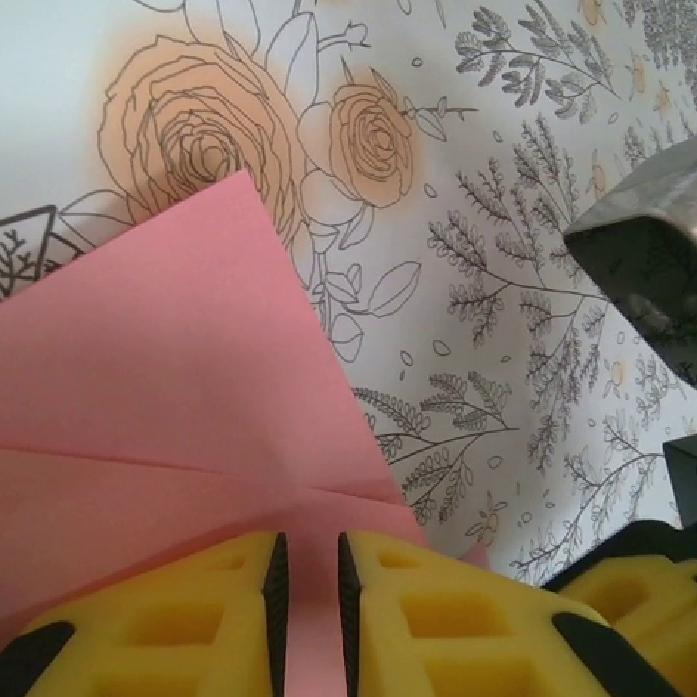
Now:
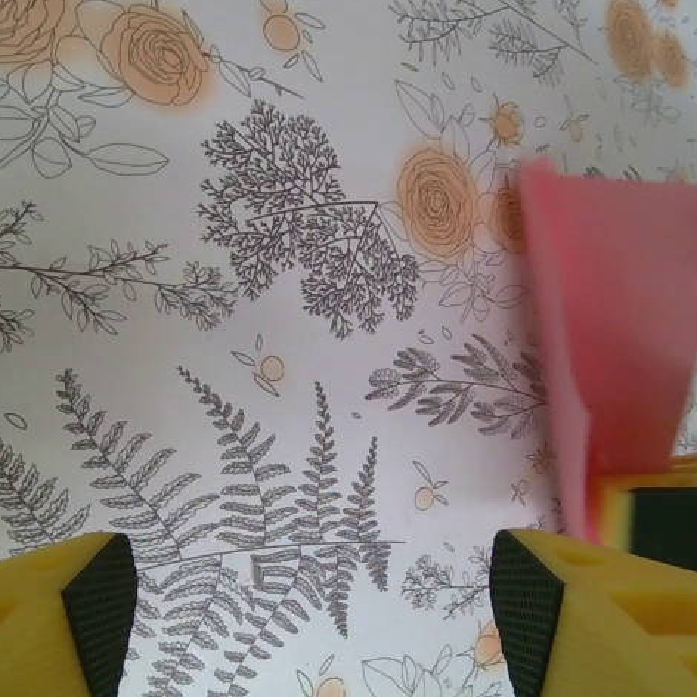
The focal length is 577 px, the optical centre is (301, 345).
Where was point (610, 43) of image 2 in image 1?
out of view
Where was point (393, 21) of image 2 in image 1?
out of view
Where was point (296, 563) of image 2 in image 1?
out of view
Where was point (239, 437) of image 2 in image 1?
out of view
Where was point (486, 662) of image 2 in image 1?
out of view
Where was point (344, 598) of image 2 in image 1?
out of view
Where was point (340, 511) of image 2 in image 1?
out of view
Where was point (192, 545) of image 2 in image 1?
out of view
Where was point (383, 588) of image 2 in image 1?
out of view
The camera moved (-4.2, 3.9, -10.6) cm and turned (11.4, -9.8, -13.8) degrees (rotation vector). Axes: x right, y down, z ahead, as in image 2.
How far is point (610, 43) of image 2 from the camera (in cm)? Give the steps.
Match in image 1: out of view, so can't triangulate
Depth by eye ≈ 27.6 cm
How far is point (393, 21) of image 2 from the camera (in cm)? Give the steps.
Match in image 1: out of view, so can't triangulate
Depth by eye ≈ 20.0 cm
